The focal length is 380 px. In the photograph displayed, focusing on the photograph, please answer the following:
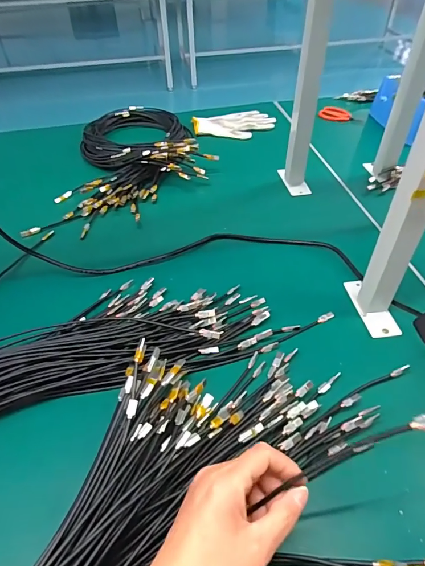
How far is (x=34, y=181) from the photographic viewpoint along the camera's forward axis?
3.288 feet

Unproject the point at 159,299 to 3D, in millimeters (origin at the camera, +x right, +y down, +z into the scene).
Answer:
(-74, 23, 532)

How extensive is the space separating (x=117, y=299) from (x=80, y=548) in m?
0.31

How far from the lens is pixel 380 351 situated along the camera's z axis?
1.494 ft

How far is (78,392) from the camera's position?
1.415 ft

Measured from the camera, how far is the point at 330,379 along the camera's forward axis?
0.43 m

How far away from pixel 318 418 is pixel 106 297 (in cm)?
32.4

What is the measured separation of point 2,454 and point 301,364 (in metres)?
0.35

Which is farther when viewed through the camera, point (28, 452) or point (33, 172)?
point (33, 172)

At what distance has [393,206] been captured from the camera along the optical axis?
40.2 cm

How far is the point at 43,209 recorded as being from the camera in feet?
3.40

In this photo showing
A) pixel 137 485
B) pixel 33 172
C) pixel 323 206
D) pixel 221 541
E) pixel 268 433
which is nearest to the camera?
pixel 221 541

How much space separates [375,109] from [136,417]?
0.97 metres

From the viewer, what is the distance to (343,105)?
106.9 cm

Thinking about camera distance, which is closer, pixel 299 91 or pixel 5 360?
pixel 5 360

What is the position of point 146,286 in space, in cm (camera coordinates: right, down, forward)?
(-9.4, 0.5, 54.0)

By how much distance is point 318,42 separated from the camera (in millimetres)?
566

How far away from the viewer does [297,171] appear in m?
0.71

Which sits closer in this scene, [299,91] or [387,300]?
[387,300]

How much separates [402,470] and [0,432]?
1.404 feet

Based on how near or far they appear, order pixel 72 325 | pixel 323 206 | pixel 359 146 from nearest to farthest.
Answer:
pixel 72 325, pixel 323 206, pixel 359 146

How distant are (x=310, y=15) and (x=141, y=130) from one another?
55.0 cm

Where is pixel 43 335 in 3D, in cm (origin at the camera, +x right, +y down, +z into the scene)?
(-21.8, 6.8, 48.4)
